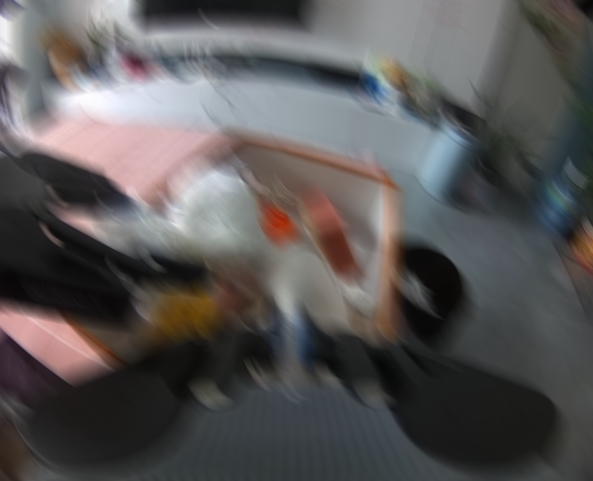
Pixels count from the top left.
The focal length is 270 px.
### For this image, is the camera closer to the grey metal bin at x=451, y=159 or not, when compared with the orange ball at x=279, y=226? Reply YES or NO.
NO

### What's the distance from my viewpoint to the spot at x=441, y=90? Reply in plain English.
The spot at x=441, y=90 has a depth from the camera of 53.1 inches.

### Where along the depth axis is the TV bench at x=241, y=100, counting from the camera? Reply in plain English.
The distance from the camera to the TV bench at x=241, y=100 is 56.8 inches.

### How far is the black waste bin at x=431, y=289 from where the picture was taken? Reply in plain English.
From the viewpoint of this photo, the black waste bin at x=431, y=289 is 28.0 inches away.

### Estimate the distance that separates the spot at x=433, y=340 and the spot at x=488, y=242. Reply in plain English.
As the crow flies, the spot at x=433, y=340 to the spot at x=488, y=242 is 35.4 inches.

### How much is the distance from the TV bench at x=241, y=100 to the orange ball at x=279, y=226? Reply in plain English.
The distance from the TV bench at x=241, y=100 to the orange ball at x=279, y=226 is 55.7 inches.

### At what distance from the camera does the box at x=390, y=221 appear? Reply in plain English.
The box at x=390, y=221 has a depth from the camera of 10.5 inches.

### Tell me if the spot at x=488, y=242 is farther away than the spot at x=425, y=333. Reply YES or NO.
YES

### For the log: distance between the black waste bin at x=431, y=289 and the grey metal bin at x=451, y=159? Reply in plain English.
distance from the black waste bin at x=431, y=289 to the grey metal bin at x=451, y=159 is roughly 34.7 inches

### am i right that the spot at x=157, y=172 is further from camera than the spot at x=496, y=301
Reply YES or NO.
NO

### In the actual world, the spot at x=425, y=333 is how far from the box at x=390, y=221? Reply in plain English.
The estimated distance from the box at x=390, y=221 to the spot at x=425, y=333 is 18.7 inches.

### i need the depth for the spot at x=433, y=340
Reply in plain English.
From the viewpoint of this photo, the spot at x=433, y=340 is 24.5 inches away.

